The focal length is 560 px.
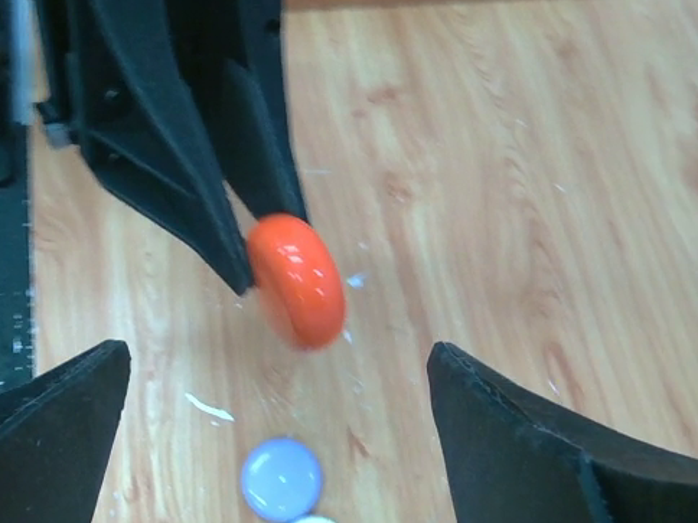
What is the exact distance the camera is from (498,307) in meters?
0.42

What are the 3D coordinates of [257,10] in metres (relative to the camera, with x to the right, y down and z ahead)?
(-0.030, -0.081, 0.181)

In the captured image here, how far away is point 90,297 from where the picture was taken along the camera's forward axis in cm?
37.2

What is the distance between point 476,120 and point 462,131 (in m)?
0.02

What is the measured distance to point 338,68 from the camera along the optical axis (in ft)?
1.57

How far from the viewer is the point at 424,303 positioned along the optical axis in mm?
415

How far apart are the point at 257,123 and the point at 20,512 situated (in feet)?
0.46

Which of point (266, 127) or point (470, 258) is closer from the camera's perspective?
point (266, 127)

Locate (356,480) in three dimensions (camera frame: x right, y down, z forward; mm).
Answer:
(5, 143, 361)

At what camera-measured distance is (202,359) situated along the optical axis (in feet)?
1.22

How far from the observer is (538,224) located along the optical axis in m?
0.46

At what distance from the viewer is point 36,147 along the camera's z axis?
0.41 m

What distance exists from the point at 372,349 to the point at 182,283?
14.2 centimetres

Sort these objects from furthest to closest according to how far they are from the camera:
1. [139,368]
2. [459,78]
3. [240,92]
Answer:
[459,78] → [139,368] → [240,92]

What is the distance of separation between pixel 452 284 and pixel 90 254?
263 millimetres

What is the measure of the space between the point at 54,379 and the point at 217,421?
0.26 m

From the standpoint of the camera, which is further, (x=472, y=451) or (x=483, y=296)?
(x=483, y=296)

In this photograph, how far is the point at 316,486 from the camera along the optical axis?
0.34m

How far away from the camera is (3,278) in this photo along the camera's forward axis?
14.36 inches

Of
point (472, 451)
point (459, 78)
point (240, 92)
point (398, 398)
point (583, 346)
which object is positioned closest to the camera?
point (472, 451)

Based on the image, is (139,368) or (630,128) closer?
(139,368)

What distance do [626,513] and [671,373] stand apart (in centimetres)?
42.3

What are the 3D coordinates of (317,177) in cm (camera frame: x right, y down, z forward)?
(-2.5, -6.4, 43.8)
